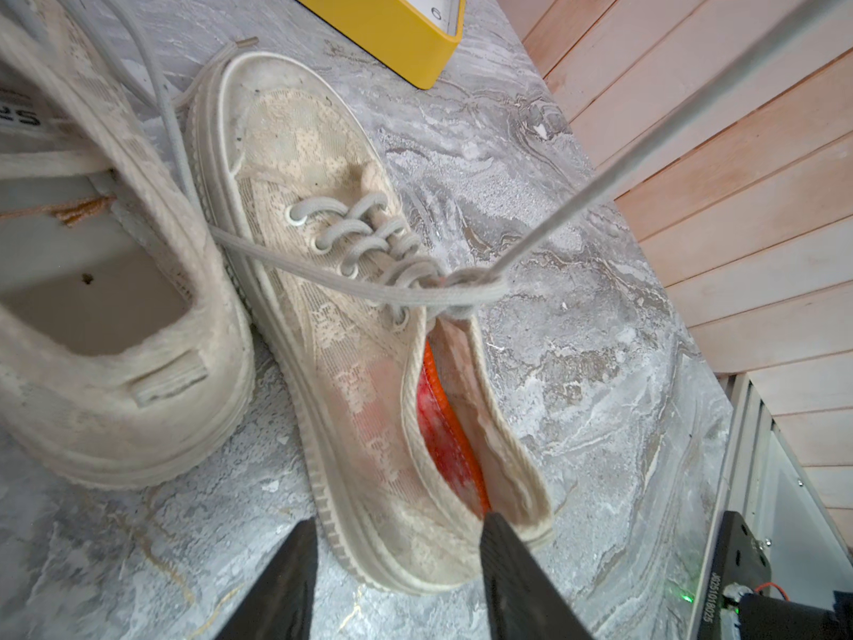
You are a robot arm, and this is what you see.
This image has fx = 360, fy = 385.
Q1. How much should the hand move in the plane at right angles to the fingers to point right at the beige laced shoe at pixel x=294, y=183? Report lengths in inches. Tell me briefly.
A1. 1.8 inches left and 2.8 inches up, then it's aligned.

Q2. What's the horizontal offset of the orange-red insole from the tool tip in this view? Report lengths in inches. Tell me briefly.
A2. 0.8 inches right or so.

Q3. What's the approach-axis offset to the beige laced shoe at pixel x=294, y=183 from the fingertips? Report lengths in inches. Tell me briefly.
A3. Approx. 4.0 inches.

Q4. remaining end effector advance to the orange-red insole? Report lengths in inches. Tell me briefly.
A4. The orange-red insole: 1.9 inches.

